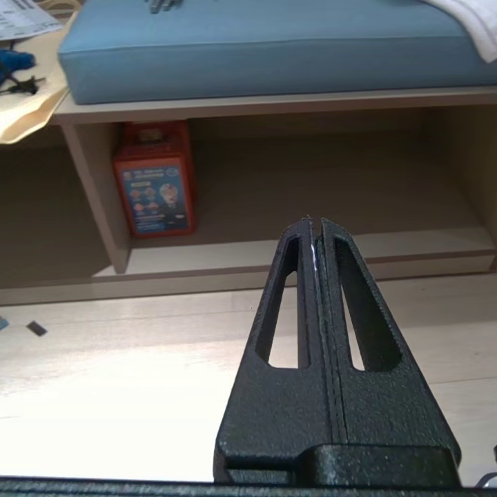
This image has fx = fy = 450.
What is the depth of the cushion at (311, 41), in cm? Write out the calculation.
Real size ≈ 59.1 cm
Edge pixels: (58, 53), (468, 34)
Apparent size = sqrt((468 - 58)^2 + (53 - 34)^2) = 410 px
Distance = focal length * real size / apparent size = 450 * 59.1 / 410 = 64.9 cm
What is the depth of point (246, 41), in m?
0.638
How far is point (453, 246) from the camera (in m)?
0.960
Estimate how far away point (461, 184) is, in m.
1.086
